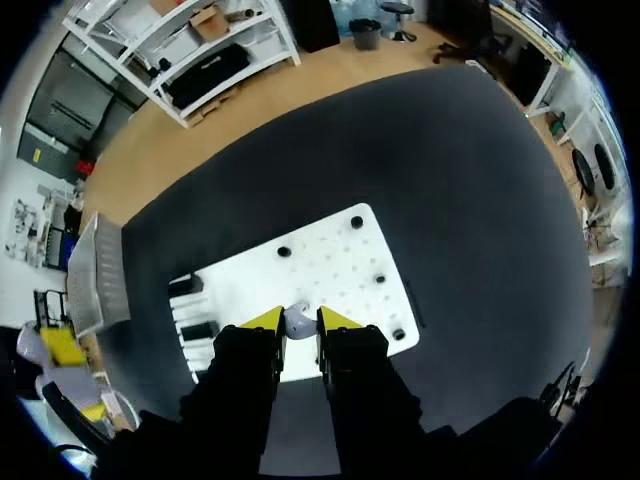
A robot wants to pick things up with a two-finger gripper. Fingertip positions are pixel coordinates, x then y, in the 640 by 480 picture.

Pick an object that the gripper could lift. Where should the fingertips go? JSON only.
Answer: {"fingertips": [[187, 272], [194, 302]]}

